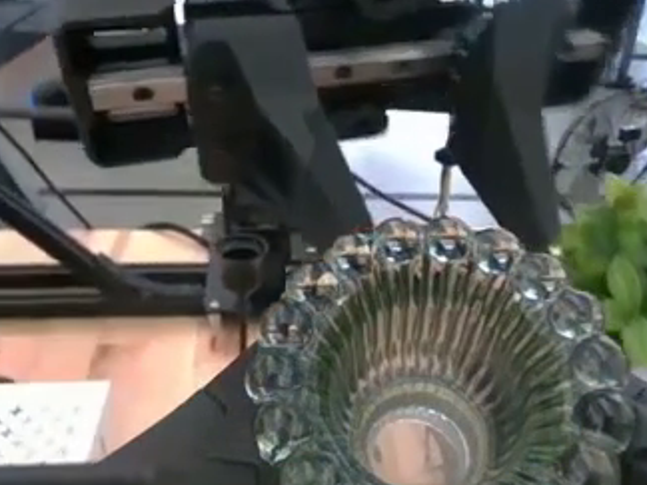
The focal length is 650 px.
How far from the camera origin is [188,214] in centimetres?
267.1

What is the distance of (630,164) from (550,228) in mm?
2820

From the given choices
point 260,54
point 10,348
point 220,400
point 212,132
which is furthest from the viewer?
point 10,348

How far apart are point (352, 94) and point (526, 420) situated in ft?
0.496

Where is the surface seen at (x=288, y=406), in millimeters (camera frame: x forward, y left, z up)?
(71, 4, -18)

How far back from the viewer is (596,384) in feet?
0.238

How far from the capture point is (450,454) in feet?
0.249

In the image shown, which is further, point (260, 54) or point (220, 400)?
point (260, 54)

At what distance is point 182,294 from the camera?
2.182 feet

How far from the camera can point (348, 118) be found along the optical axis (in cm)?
21.2

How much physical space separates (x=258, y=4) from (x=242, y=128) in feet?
0.117

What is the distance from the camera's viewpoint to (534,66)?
0.185m

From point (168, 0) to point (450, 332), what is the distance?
0.133 m

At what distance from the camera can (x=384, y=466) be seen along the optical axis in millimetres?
76

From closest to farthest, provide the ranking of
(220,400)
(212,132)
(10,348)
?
(220,400)
(212,132)
(10,348)

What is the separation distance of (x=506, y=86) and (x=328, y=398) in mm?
130

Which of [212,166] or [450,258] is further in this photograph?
[212,166]

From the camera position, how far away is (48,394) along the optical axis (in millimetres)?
372

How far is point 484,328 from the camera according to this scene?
3.12 inches

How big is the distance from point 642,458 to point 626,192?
0.277 m

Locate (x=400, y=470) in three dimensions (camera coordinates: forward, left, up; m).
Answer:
(0.076, -0.009, -0.027)

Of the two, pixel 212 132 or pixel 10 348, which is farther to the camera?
pixel 10 348

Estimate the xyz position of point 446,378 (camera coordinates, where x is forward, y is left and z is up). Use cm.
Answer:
(7.9, -1.5, -1.7)
